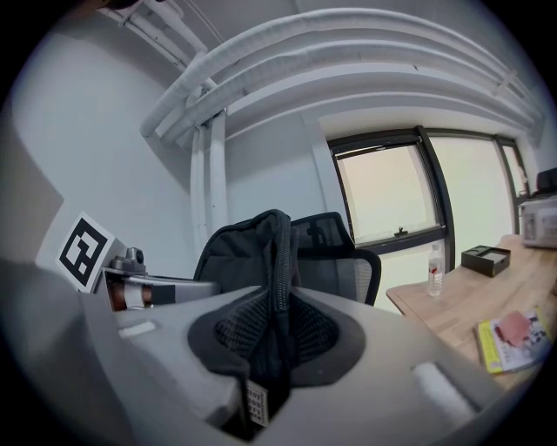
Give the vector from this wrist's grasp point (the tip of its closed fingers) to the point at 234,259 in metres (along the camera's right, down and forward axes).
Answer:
(-0.047, -0.007, 0.046)

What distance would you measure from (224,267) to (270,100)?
42.28 inches

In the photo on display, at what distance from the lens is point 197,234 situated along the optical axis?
0.69 meters

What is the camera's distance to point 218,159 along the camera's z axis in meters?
0.69

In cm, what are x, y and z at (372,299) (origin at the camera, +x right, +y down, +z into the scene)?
(34.1, 28.7, 38.5)

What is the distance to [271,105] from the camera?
77.7 centimetres

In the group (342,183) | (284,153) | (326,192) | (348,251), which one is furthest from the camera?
(342,183)

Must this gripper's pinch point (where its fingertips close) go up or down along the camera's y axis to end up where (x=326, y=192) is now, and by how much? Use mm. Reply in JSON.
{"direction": "up", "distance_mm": 206}

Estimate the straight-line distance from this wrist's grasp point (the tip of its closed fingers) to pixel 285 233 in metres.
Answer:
0.04

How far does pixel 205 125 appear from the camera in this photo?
0.75m

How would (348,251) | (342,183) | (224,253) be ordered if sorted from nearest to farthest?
(224,253) < (348,251) < (342,183)

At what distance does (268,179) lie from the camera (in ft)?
2.66

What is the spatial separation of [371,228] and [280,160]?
0.81 metres

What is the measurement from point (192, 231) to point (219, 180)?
348mm

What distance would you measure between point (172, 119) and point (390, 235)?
6.009 feet

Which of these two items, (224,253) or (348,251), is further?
(348,251)

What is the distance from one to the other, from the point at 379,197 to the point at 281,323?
3.617ft

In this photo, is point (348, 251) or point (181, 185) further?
point (181, 185)

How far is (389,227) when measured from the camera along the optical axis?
2.705 ft

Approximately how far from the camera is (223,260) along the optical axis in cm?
15.4

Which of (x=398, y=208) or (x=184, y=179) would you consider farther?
(x=184, y=179)

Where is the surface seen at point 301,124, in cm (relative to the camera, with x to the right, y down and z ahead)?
(14.5, -63.8, 74.4)

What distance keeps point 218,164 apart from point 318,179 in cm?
58.4

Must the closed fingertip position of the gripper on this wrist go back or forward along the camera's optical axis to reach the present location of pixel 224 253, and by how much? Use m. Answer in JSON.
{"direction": "forward", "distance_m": 0.051}

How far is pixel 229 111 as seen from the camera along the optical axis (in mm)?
785

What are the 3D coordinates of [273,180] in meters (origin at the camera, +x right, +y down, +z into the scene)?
(-0.035, -0.253, 0.798)

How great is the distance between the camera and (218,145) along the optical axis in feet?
2.29
